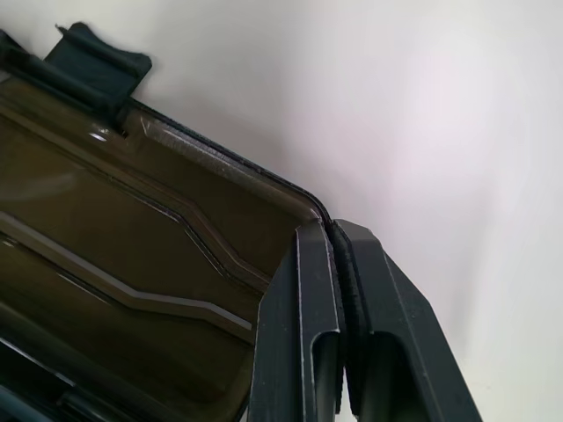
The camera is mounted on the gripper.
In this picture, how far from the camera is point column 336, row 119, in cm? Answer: Roughly 11.8 cm from the viewpoint.
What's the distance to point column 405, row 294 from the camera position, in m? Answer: 0.064 m.
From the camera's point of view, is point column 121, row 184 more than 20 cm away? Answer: no
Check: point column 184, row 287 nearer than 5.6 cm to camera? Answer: no
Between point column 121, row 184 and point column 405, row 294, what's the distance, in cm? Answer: Best guess: 9.5 cm.
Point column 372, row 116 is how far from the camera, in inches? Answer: Estimated at 4.6 in.
